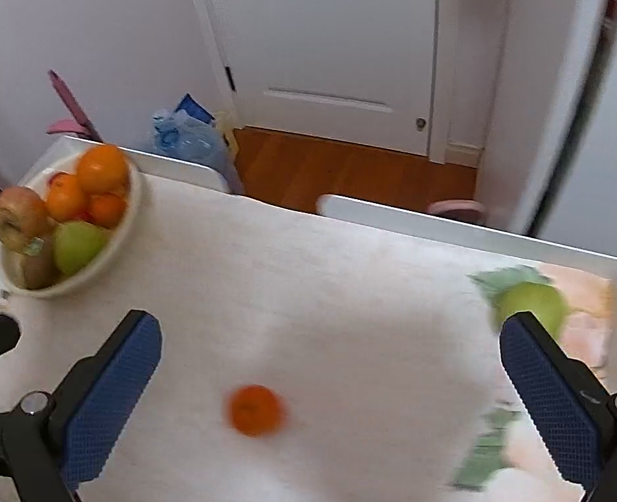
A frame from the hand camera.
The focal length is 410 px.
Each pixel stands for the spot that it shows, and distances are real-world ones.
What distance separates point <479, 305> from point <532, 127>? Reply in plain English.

Approximately 19.7 centimetres.

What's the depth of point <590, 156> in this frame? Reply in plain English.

Its depth is about 27.1 centimetres.

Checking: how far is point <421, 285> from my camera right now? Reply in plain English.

Looks like 31.5 centimetres.

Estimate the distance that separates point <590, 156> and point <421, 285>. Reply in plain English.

18.3 centimetres

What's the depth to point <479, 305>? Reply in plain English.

Roughly 29.6 centimetres from the viewpoint.

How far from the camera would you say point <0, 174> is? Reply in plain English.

72.8 centimetres.

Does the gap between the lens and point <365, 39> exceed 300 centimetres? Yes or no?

No

